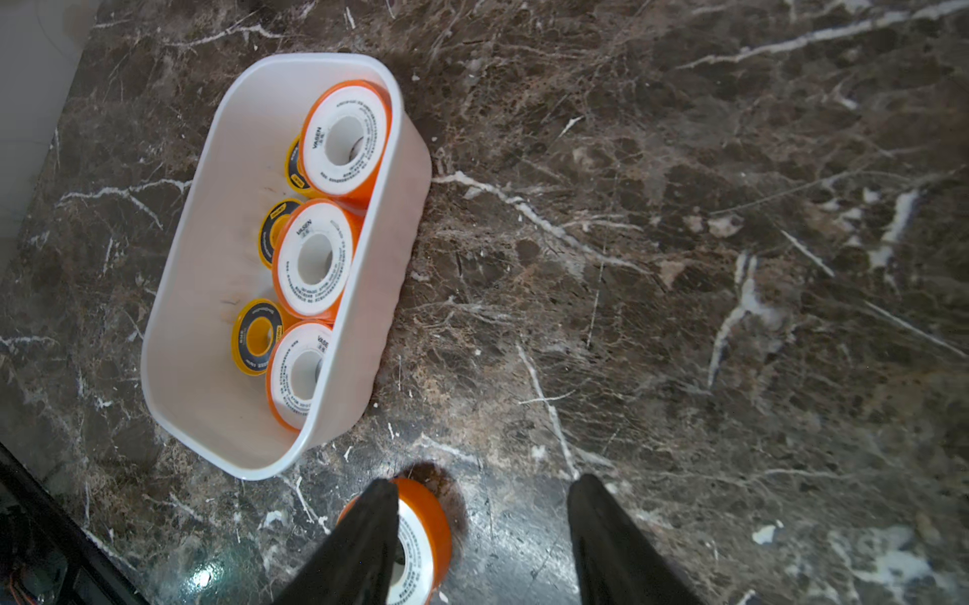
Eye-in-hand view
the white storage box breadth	6.5 inches
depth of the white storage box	9.6 inches
